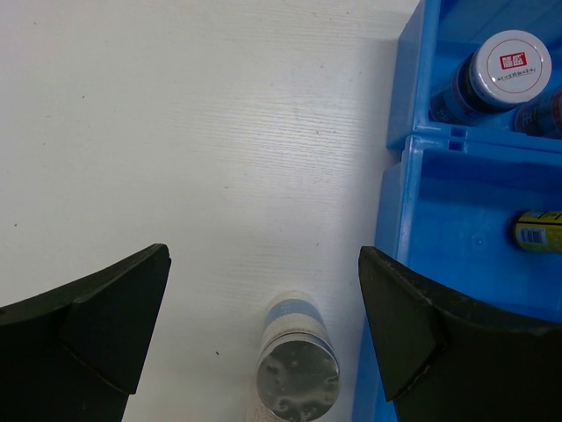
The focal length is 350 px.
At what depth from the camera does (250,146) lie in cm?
37.9

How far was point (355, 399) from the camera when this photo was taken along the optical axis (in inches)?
14.46

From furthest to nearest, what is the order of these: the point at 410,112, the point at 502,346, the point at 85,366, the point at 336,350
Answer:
the point at 336,350 → the point at 410,112 → the point at 85,366 → the point at 502,346

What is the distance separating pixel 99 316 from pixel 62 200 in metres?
0.35

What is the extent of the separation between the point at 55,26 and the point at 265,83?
249 millimetres

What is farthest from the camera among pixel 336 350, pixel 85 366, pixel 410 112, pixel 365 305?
pixel 336 350

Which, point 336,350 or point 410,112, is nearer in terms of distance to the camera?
point 410,112

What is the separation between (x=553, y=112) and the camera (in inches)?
12.34

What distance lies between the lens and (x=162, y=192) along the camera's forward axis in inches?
15.00

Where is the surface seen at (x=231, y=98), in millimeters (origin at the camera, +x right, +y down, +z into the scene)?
(-47, -128, 380)

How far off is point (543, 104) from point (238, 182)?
31.1 centimetres

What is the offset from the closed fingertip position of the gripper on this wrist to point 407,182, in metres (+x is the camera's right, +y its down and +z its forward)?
(0.109, -0.041, 0.116)

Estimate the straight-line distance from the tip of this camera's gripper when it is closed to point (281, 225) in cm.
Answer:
22.8

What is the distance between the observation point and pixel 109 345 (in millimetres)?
99

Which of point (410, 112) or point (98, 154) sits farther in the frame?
point (98, 154)

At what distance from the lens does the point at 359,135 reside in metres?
0.38

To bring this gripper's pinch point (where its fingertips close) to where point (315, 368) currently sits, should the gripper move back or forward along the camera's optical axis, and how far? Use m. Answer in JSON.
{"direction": "forward", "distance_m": 0.076}

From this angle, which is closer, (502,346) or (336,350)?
(502,346)

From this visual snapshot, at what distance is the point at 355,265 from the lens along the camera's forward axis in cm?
37.4

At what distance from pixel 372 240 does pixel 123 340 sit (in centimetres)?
30.8

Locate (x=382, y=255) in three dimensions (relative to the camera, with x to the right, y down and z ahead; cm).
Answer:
(4.0, 1.5, 12.8)

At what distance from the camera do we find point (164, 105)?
0.38 m

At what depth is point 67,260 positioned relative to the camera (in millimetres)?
383

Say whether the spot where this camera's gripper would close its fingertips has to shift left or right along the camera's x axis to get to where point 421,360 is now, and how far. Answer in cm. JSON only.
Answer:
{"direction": "right", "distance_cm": 4.2}

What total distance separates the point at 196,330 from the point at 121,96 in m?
0.27

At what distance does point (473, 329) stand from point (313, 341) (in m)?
0.18

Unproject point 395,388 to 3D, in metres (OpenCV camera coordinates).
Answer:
(0.037, 0.053, 0.104)
